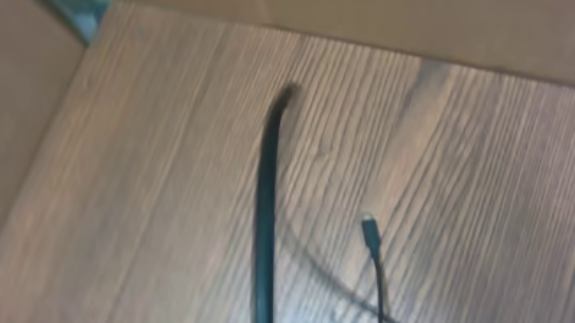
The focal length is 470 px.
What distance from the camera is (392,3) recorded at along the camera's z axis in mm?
398

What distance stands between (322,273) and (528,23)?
0.846 ft

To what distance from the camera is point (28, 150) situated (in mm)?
523

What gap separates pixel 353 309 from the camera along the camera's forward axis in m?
0.399

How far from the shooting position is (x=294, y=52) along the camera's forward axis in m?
0.493

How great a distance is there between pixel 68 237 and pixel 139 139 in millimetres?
129

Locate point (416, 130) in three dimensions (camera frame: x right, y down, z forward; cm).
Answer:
(11.8, -2.8, 43.7)

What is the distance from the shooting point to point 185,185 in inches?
18.67

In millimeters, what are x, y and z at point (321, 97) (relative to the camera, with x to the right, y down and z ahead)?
(33, -63, 470)

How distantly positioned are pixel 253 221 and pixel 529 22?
0.280m

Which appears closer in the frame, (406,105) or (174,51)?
(406,105)

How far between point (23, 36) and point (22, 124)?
0.309ft

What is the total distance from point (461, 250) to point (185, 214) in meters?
0.258

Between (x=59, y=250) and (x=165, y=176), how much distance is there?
0.140 meters

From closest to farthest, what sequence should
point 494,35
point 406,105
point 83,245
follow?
1. point 494,35
2. point 406,105
3. point 83,245

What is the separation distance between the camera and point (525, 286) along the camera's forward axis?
0.375 meters

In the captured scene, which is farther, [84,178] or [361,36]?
[84,178]

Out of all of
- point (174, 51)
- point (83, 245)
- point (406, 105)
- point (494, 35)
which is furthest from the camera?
point (174, 51)

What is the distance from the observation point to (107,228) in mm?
479

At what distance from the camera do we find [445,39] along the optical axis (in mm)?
417

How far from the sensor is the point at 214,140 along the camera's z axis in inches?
19.01

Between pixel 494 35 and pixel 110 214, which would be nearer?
pixel 494 35

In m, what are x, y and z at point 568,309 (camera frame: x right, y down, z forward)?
(0.218, 0.115, 0.363)
